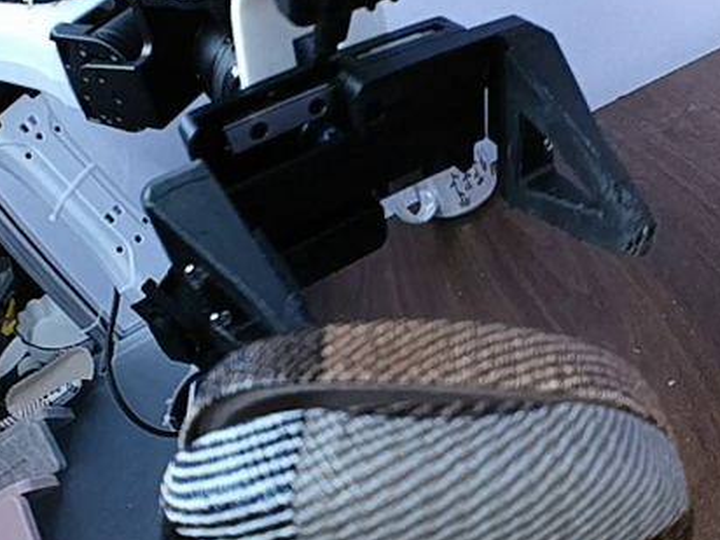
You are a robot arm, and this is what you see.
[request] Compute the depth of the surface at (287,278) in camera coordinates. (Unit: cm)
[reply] It's roughly 14 centimeters from the lens.
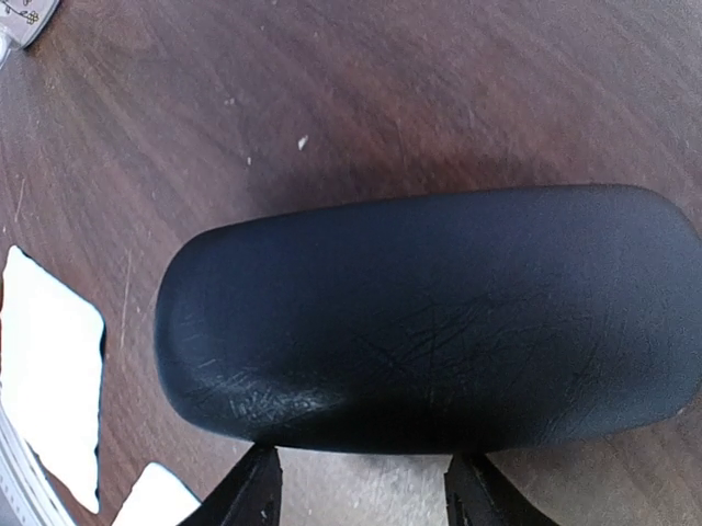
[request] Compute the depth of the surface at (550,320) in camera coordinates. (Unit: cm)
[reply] It's roughly 7 centimeters from the lens.
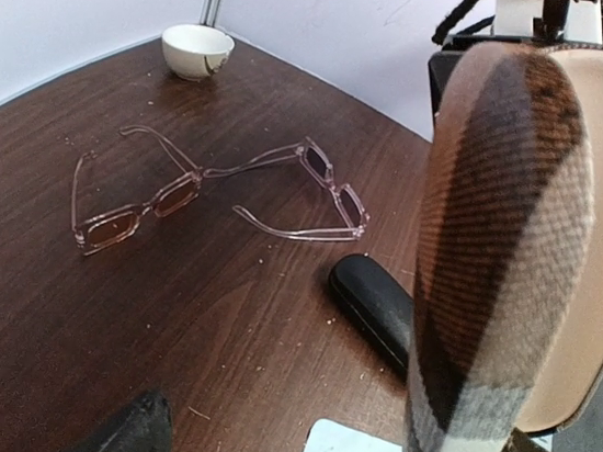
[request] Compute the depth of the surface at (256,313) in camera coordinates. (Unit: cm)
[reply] It's roughly 33 centimeters from the lens.
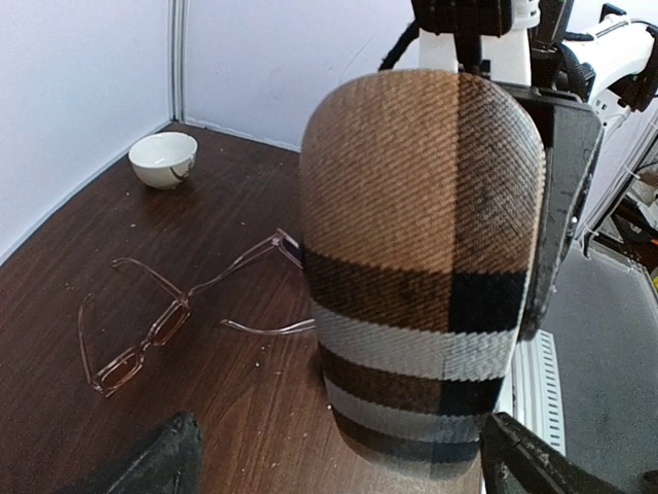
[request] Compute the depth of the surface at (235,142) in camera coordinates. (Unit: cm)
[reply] It's roughly 67 centimeters from the lens.
